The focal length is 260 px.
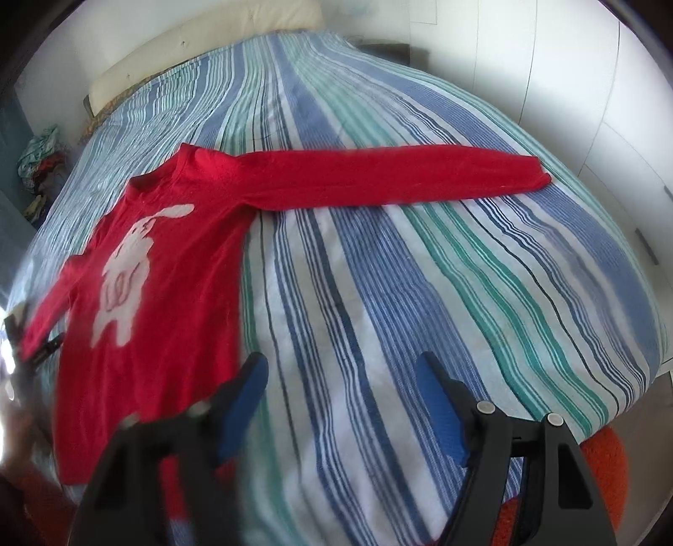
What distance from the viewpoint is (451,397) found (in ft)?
0.256

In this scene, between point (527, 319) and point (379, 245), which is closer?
point (527, 319)

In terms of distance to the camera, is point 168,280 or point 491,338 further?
point 168,280

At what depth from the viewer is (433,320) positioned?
0.163 m

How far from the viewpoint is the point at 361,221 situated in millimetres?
223

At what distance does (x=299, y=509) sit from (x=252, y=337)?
4.94 inches

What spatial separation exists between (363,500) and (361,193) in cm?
24.8

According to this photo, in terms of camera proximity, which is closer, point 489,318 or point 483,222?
point 489,318

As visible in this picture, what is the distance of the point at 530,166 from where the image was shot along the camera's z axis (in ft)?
0.682

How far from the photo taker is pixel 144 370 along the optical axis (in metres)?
0.170

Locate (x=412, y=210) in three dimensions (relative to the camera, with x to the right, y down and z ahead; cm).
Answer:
(6.4, -7.1, 21.9)

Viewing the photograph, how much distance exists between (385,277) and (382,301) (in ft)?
0.066

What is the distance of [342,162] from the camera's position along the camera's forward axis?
26.3cm

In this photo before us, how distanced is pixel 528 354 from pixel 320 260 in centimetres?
17.0

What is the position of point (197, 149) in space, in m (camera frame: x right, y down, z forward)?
(-0.226, -0.220, 0.319)

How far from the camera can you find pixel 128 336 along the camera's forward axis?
18.8 cm

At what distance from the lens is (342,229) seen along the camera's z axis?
22.2 cm
